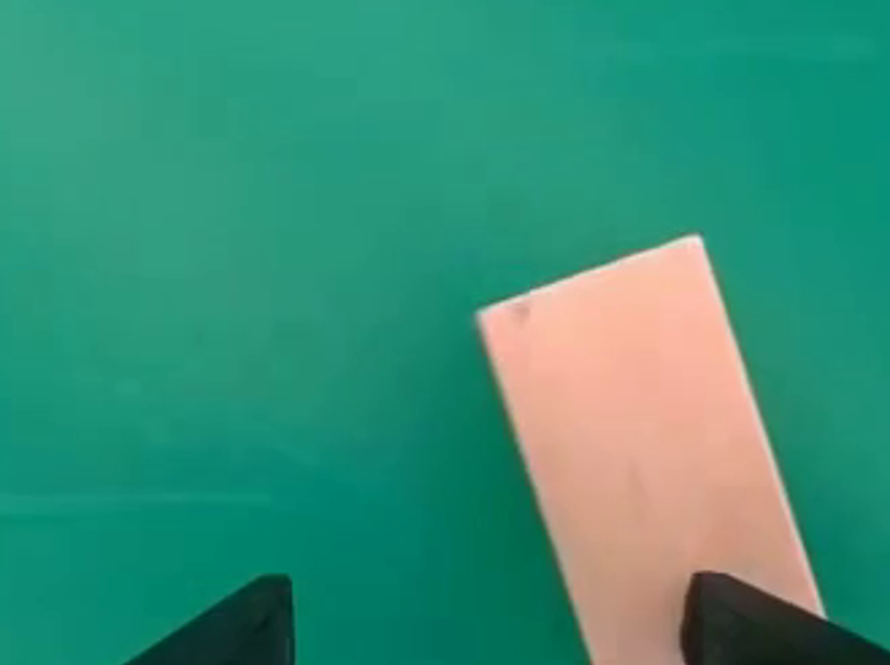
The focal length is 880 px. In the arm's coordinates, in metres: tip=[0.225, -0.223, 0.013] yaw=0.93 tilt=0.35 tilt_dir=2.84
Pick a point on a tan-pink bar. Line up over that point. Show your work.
Tan-pink bar: at (645, 482)
Going straight down, the gripper lands at: (493, 578)
Offset right in the picture: about 0.021 m
Offset up in the picture: about 0.016 m
Picture right, in the arm's axes = (cos(yaw), sin(yaw)) = (cos(0.93), sin(0.93)) = (0.598, 0.802)
Picture up, in the arm's axes = (-sin(yaw), cos(yaw)) = (-0.802, 0.598)
Move = offset right * picture right + offset up * picture up = 0.021 * (0.598, 0.802) + 0.016 * (-0.802, 0.598) = (0.000, 0.026) m
New position = tip + move = (0.225, -0.223) + (0.000, 0.026) = (0.225, -0.197) m
Distance to move = sqrt(0.000^2 + 0.026^2) = 0.026 m
Lined up to begin with (within 0.02 m)? 0.026 >= 0.02, so no
